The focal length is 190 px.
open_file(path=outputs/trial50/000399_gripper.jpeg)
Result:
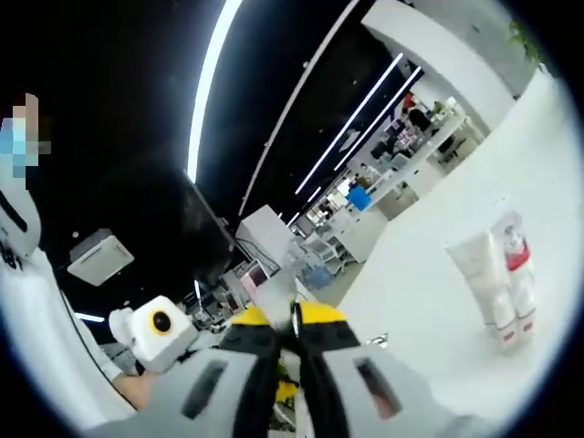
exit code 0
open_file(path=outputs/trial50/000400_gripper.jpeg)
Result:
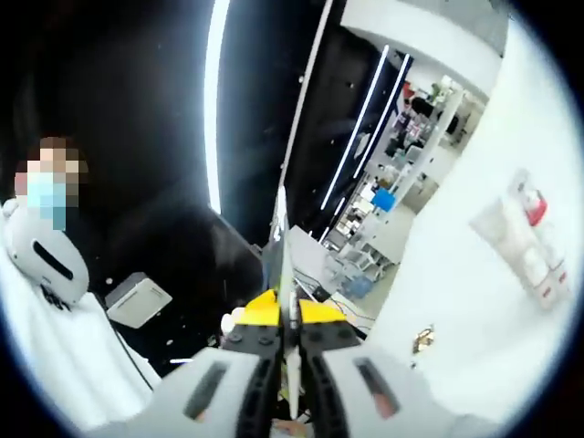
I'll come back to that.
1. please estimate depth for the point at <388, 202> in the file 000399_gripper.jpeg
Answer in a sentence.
Seen from the camera, the point at <388, 202> in the file 000399_gripper.jpeg lies at a depth of 3.110 metres.
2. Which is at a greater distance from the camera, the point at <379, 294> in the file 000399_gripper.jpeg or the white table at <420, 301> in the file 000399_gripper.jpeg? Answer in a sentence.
Comparing the white table at <420, 301> in the file 000399_gripper.jpeg and the point at <379, 294> in the file 000399_gripper.jpeg, the more distant object is the point at <379, 294> in the file 000399_gripper.jpeg.
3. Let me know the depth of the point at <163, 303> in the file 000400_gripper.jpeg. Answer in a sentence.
The point at <163, 303> in the file 000400_gripper.jpeg has a depth from the camera of 2.370 metres.
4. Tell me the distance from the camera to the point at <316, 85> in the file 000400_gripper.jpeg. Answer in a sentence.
From the lens, the point at <316, 85> in the file 000400_gripper.jpeg is about 2.503 metres away.
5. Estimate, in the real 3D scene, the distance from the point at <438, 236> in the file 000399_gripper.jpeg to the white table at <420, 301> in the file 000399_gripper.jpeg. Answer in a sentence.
The segment joining the point at <438, 236> in the file 000399_gripper.jpeg and the white table at <420, 301> in the file 000399_gripper.jpeg has a length of 0.266 metres.
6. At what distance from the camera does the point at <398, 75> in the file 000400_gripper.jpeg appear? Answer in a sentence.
The distance from the camera to the point at <398, 75> in the file 000400_gripper.jpeg is 3.812 metres.
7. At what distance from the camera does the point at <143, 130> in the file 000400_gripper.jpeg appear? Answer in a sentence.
The z-distance from the camera to the point at <143, 130> in the file 000400_gripper.jpeg is 1.243 metres.
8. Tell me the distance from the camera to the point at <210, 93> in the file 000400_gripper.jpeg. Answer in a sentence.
As far as I can tell, the point at <210, 93> in the file 000400_gripper.jpeg is 1.236 metres from the camera.
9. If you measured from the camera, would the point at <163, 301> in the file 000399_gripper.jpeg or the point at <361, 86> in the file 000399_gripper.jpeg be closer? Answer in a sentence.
When the point at <163, 301> in the file 000399_gripper.jpeg and the point at <361, 86> in the file 000399_gripper.jpeg are compared by distance to the camera, the closer is the point at <163, 301> in the file 000399_gripper.jpeg.
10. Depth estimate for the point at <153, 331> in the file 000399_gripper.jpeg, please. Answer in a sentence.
Looking through the camera, the point at <153, 331> in the file 000399_gripper.jpeg is about 0.119 metres away.
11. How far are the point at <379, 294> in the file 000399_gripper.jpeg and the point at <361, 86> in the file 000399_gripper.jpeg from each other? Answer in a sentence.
The point at <379, 294> in the file 000399_gripper.jpeg and the point at <361, 86> in the file 000399_gripper.jpeg are 4.212 metres apart.
